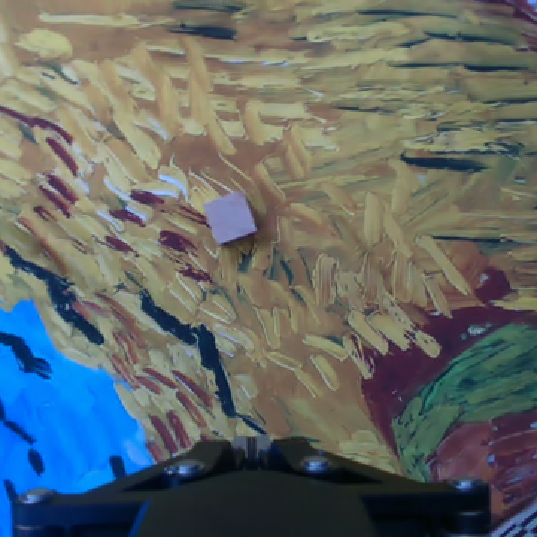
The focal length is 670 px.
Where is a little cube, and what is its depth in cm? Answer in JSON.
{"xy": [227, 209], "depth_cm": 47.3}
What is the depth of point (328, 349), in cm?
50.8
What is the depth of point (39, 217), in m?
0.49
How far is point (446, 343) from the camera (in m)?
0.51
